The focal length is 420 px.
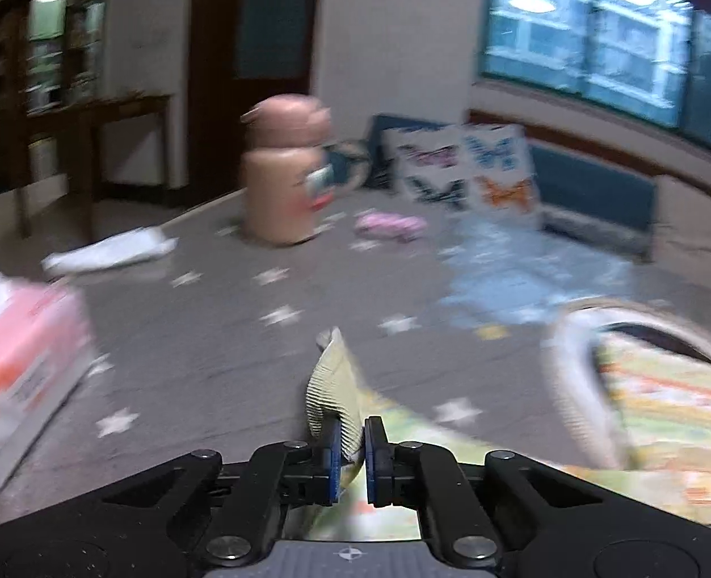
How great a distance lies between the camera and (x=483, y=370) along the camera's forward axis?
0.284m

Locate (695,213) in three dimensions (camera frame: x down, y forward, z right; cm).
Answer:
(-38.1, 143.0, 154.0)

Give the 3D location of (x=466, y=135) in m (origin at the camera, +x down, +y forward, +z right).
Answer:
(-0.655, 1.668, 0.468)

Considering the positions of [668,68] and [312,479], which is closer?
[312,479]

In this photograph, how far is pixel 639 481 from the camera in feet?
0.596

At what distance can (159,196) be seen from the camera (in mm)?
2604

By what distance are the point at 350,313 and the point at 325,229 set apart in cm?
19.0

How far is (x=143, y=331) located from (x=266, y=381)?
0.362 feet

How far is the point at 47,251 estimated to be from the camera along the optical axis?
75.79 inches

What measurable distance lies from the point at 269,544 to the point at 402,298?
311 mm

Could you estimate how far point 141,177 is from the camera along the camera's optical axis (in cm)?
258.6

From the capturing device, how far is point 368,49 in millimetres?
1875

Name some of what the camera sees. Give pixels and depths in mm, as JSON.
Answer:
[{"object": "tabletop", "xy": [212, 334], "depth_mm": 290}]

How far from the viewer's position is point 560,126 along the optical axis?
2.181 m

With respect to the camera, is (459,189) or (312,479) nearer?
(312,479)

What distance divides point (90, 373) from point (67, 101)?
2.931 meters

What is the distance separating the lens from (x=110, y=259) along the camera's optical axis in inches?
14.56

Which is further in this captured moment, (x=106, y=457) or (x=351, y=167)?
(x=351, y=167)
